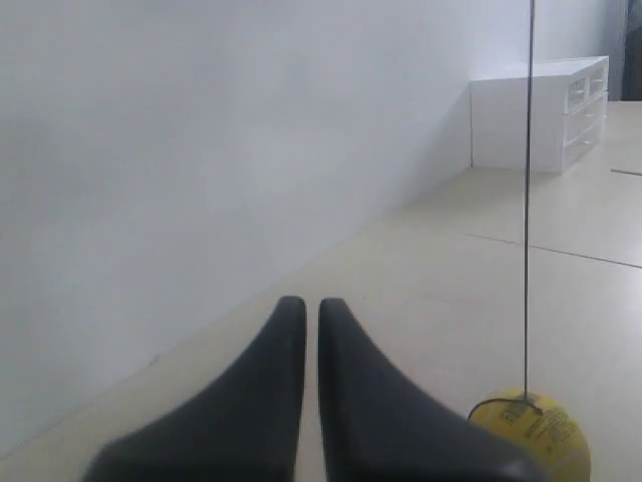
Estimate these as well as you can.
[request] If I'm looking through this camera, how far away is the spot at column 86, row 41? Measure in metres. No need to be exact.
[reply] 0.60 m
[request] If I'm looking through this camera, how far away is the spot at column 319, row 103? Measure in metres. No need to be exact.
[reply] 0.92 m
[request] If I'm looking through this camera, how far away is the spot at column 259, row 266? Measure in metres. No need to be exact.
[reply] 0.88 m
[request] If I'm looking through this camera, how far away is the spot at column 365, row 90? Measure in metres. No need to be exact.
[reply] 1.01 m
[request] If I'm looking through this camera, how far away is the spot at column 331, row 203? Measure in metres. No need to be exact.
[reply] 1.00 m
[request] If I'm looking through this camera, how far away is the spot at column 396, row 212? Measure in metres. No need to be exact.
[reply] 1.18 m
